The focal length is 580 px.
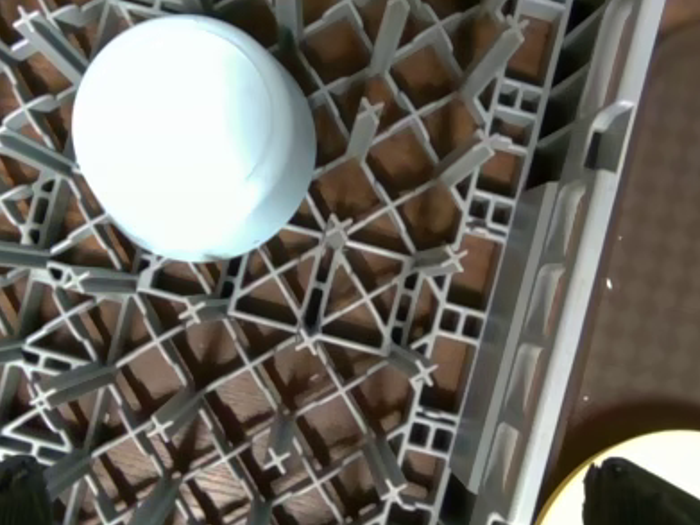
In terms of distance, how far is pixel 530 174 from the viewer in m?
0.348

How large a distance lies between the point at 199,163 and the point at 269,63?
2.19 inches

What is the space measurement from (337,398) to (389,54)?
193 millimetres

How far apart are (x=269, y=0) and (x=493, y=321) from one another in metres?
0.226

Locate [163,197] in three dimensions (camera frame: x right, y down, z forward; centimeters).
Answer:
(-8.2, -2.8, 25.3)

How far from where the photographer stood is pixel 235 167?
0.832ft

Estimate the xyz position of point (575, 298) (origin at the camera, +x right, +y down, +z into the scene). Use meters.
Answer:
(0.097, 0.016, 0.259)

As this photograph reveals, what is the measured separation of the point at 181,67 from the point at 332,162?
112 mm

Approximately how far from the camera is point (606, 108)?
0.277 m

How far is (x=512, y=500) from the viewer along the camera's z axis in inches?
10.05

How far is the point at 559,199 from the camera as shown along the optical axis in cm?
29.8

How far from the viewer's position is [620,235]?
361mm

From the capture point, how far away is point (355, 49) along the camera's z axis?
0.351 m

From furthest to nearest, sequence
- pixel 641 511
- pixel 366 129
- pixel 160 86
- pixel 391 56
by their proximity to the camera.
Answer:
1. pixel 391 56
2. pixel 366 129
3. pixel 160 86
4. pixel 641 511

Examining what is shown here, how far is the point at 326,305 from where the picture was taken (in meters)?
0.337

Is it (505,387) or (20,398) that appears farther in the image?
(20,398)

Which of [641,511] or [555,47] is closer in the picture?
[641,511]

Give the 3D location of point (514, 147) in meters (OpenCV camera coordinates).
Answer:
(0.095, -0.066, 0.347)

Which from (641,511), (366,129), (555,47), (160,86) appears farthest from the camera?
(555,47)

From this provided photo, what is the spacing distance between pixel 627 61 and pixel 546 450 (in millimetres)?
174

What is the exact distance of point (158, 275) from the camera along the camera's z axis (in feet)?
1.090

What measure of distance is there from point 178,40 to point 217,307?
0.145m

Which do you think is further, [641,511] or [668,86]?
[668,86]
